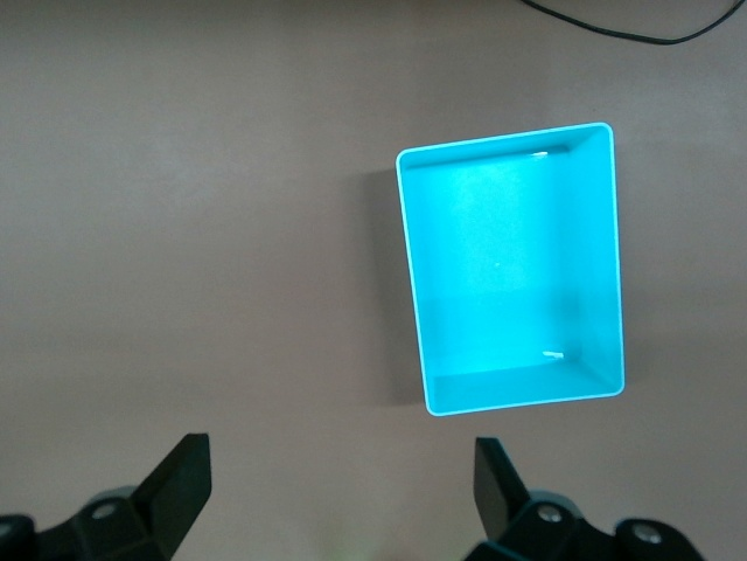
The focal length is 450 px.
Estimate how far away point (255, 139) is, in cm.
60.9
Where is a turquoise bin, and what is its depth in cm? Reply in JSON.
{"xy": [509, 216], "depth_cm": 61.1}
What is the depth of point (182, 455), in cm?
13.2
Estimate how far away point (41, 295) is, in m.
0.657
